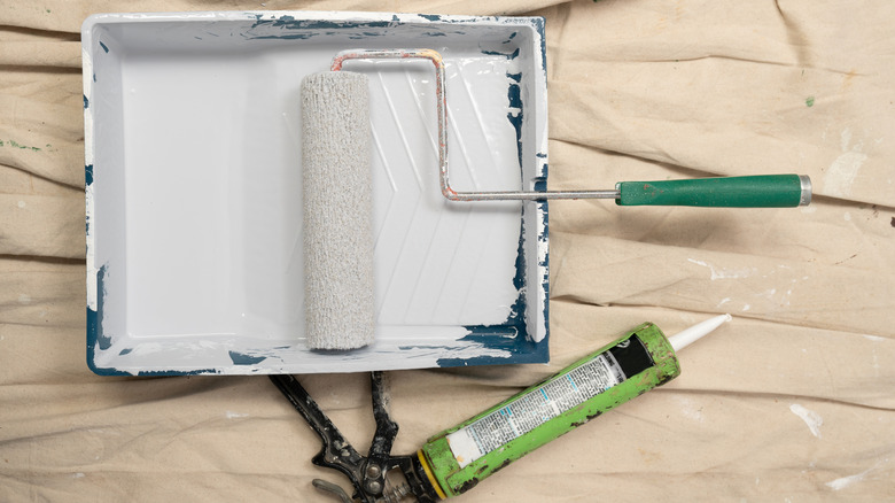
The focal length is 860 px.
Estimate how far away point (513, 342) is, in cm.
72.1
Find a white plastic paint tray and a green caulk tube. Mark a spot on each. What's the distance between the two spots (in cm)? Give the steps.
White plastic paint tray: at (247, 191), depth ≈ 72.4 cm
Green caulk tube: at (555, 407), depth ≈ 71.6 cm
Offset across the image ≈ 31.7 cm
Depth offset = 72.4 − 71.6 = 0.8 cm
Total distance = √(offset across the image² + depth offset²) = √(31.7² + 0.8²) = 31.7 cm
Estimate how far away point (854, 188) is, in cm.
75.9
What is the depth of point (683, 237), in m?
0.77
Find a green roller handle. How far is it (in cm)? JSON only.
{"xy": [718, 193], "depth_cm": 67.6}
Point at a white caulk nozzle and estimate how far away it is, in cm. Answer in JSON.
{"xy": [697, 332], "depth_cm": 73.6}
